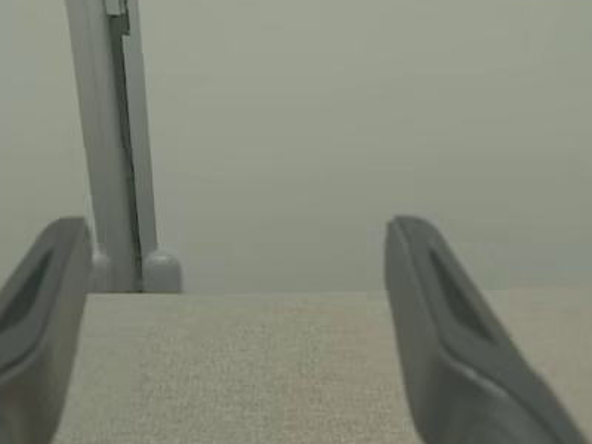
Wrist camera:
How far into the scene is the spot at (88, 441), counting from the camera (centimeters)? 30.5 cm, roughly.
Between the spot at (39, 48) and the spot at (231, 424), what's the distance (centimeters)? 48.5 cm or so.
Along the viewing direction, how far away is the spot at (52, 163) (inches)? 28.4 in or so.
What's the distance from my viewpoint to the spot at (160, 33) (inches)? Maybe 26.6 in.
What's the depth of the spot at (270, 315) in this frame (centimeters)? I'd estimate 42.5 cm.
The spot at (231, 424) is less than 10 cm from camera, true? no
